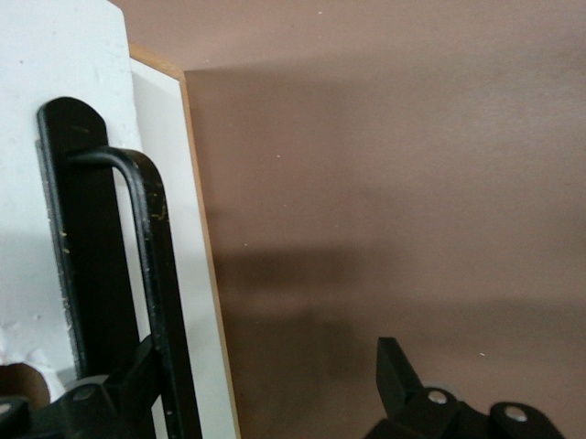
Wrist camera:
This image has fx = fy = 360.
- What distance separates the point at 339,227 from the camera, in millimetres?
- Somewhere near 269 millimetres.
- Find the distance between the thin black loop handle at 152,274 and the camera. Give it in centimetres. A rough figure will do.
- Roughly 13 centimetres from the viewpoint.
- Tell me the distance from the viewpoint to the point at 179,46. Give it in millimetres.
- Close to 292 millimetres.
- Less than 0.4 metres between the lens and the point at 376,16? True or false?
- True.
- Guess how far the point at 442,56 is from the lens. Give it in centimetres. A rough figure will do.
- It's 24 centimetres away.
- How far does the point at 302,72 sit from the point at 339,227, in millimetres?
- Approximately 120 millimetres.
